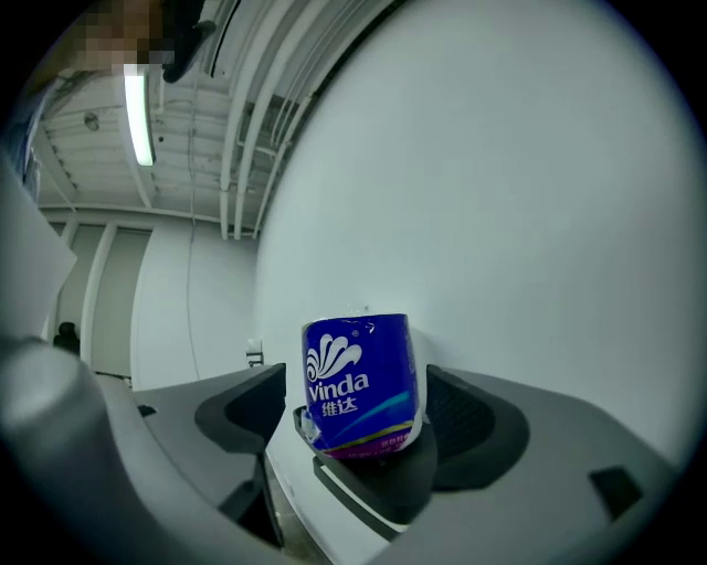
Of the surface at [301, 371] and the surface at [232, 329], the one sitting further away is the surface at [232, 329].
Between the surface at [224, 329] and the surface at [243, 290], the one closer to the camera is the surface at [224, 329].
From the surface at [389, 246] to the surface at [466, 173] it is 11 cm.
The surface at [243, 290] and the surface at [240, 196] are 119 cm apart.
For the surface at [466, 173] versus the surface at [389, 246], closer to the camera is the surface at [466, 173].
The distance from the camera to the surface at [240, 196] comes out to 136 cm.
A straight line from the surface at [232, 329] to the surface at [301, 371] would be 196 cm long.
